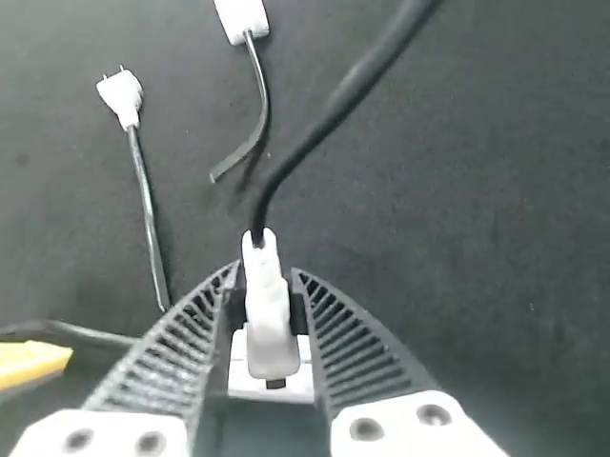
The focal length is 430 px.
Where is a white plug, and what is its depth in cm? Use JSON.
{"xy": [240, 16], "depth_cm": 27.0}
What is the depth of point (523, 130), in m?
0.187
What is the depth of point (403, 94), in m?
0.218
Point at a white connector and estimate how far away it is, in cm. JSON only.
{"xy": [121, 92], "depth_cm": 26.6}
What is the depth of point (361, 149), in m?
0.204
